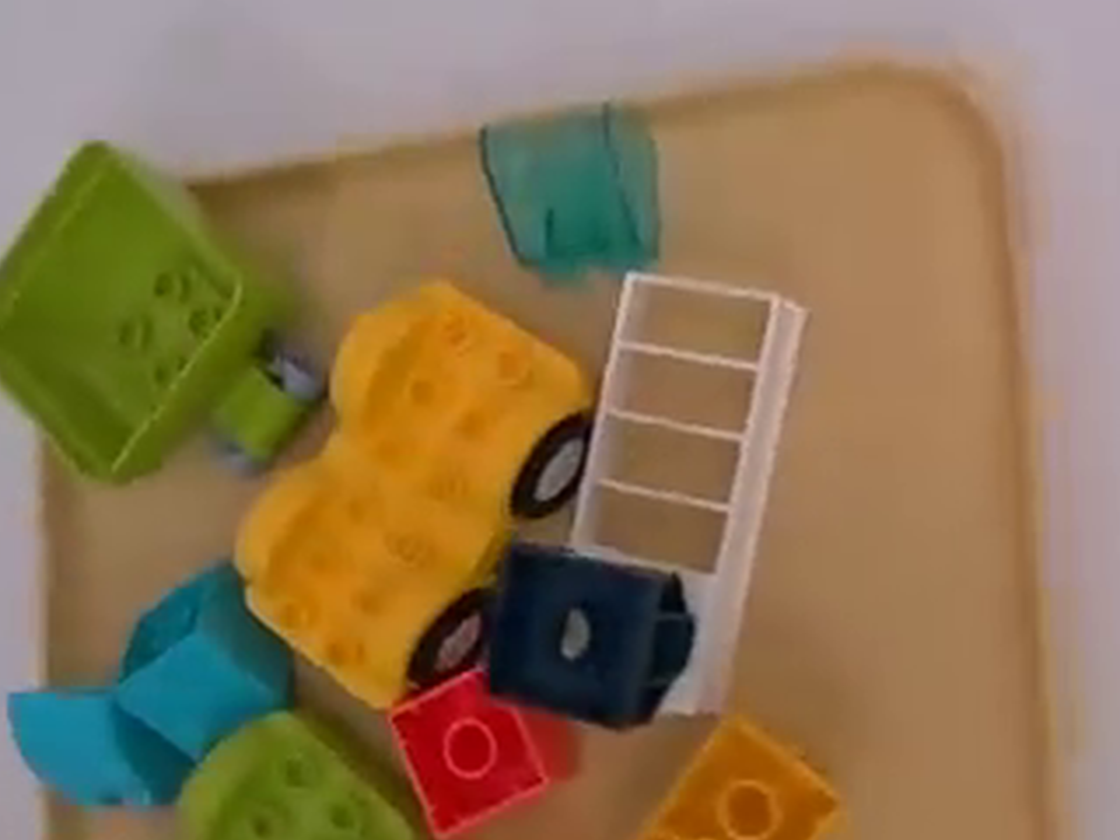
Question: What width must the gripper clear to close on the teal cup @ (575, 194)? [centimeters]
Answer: Approximately 4.0 cm.

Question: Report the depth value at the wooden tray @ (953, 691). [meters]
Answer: I'd estimate 0.306 m.

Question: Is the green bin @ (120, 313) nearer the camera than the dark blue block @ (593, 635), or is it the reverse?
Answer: The dark blue block is in front.

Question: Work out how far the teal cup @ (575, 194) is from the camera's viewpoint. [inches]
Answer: 12.8 in from the camera.

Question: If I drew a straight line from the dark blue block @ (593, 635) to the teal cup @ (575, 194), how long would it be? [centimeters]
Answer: Estimated: 10.9 cm.

